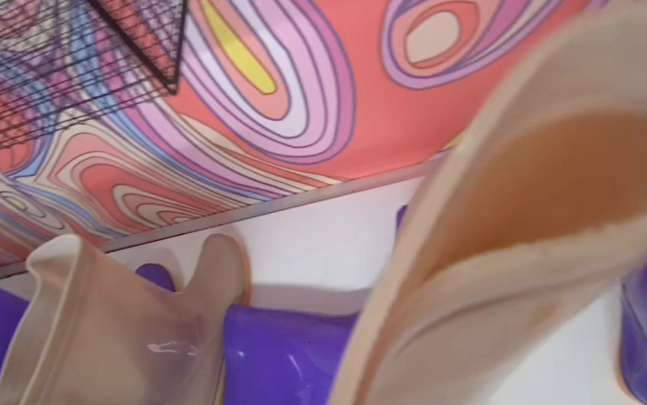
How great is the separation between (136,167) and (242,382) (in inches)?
13.00

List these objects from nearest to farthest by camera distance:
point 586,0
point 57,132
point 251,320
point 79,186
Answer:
point 586,0, point 251,320, point 57,132, point 79,186

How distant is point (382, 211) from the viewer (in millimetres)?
593

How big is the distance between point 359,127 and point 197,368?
346 millimetres

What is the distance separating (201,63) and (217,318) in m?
0.294

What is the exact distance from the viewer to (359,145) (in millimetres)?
603

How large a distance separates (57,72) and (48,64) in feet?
0.038

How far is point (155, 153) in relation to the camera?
0.613m

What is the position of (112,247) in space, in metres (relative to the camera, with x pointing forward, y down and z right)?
(0.778, 0.076, -0.381)

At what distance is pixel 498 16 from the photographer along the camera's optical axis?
1.467ft

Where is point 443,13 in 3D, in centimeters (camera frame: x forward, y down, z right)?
(44.5, -18.0, 12.4)

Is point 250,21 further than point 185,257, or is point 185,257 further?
point 185,257

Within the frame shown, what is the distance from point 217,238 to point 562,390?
0.462 m

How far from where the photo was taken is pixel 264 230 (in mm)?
653

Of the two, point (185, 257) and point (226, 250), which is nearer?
point (226, 250)

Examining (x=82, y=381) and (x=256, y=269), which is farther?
(x=256, y=269)

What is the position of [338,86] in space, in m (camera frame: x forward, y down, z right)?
(0.521, -0.129, 0.018)

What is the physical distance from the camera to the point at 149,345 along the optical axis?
16.88 inches

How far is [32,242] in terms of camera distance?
0.799 metres

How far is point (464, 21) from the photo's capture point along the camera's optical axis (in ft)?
1.479

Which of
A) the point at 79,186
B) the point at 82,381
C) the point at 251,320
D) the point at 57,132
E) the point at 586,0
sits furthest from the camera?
the point at 79,186

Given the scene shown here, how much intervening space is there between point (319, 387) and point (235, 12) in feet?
1.237

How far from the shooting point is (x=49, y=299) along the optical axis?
365 mm
